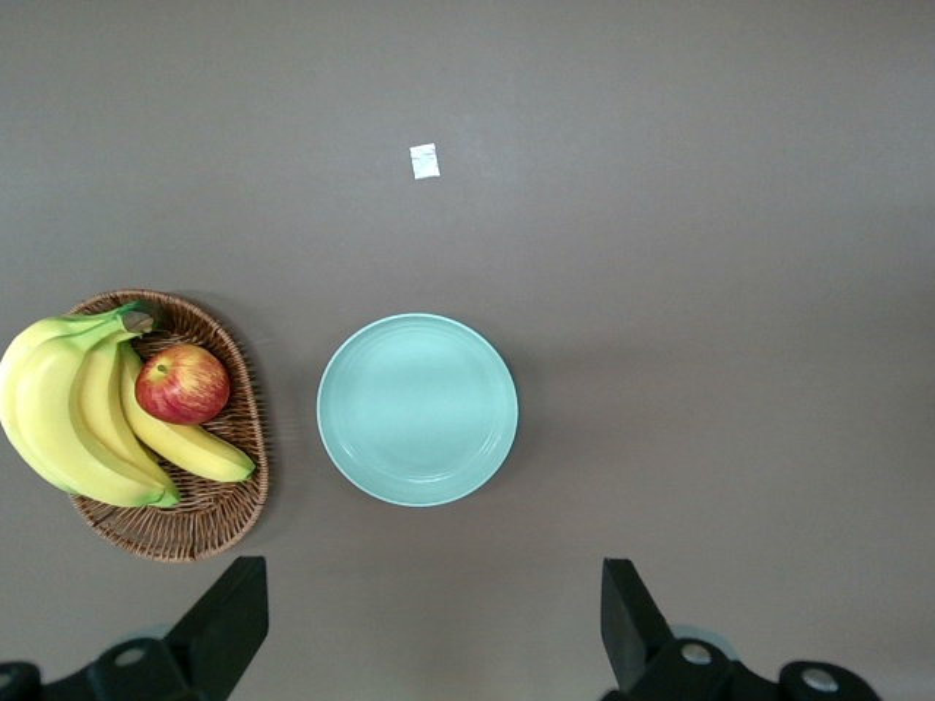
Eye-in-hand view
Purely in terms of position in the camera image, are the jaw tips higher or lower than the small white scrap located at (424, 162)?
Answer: lower
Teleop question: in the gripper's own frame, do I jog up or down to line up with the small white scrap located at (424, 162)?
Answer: up
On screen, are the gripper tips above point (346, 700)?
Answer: yep
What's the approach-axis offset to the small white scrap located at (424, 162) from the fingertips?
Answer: about 390 mm
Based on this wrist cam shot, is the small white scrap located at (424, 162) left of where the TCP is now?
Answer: yep
